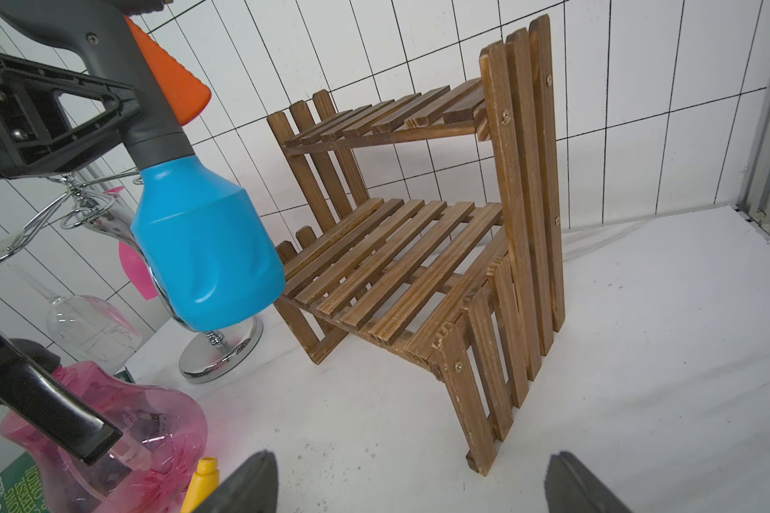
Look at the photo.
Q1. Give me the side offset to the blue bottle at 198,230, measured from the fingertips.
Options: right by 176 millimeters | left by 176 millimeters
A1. left by 176 millimeters

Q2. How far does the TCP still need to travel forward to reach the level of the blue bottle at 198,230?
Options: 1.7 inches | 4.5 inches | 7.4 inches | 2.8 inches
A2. 7.4 inches

